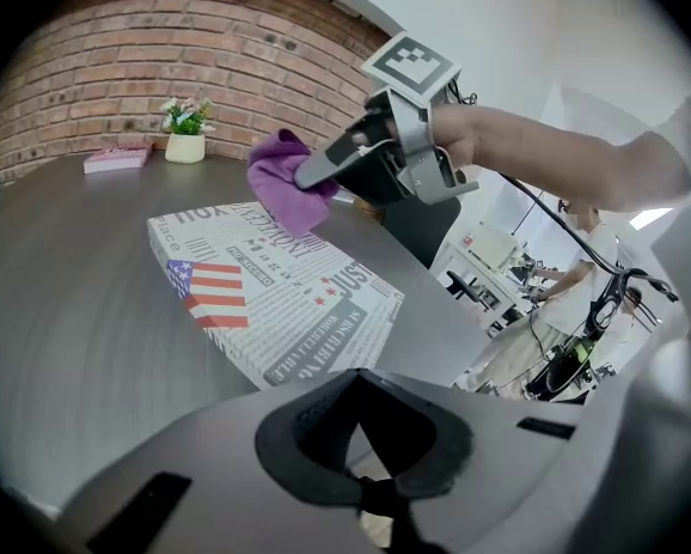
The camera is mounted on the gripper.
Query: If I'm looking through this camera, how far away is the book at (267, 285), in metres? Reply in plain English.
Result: The distance from the camera to the book at (267, 285) is 0.141m.
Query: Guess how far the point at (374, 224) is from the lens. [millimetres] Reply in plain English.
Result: From the lens, the point at (374, 224) is about 546mm away.
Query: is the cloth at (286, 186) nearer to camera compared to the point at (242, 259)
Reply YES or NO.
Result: NO
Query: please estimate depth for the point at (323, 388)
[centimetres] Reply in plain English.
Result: The camera is separated from the point at (323, 388) by 8.1cm.
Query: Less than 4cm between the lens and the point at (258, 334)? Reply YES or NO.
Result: NO
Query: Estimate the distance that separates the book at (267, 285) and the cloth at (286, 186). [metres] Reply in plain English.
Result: Going straight from the book at (267, 285) to the cloth at (286, 186) covers 0.110m.
